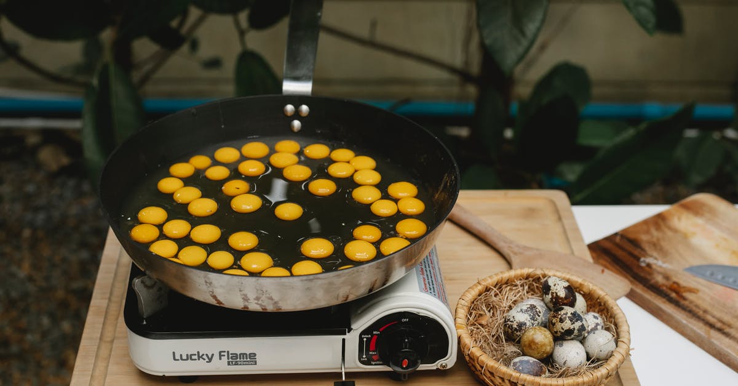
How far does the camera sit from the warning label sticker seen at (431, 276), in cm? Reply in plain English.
The warning label sticker seen at (431, 276) is at a depth of 88.1 cm.
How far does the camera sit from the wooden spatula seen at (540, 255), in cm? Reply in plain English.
The wooden spatula seen at (540, 255) is at a depth of 100.2 cm.
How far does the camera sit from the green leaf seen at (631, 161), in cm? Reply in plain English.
The green leaf seen at (631, 161) is at a depth of 118.1 cm.
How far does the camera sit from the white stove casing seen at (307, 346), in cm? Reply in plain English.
The white stove casing seen at (307, 346) is at a depth of 84.4 cm.
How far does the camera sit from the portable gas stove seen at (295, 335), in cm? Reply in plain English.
The portable gas stove seen at (295, 335) is at a depth of 83.5 cm.
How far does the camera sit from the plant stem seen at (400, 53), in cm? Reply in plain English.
The plant stem seen at (400, 53) is at a depth of 144.5 cm.
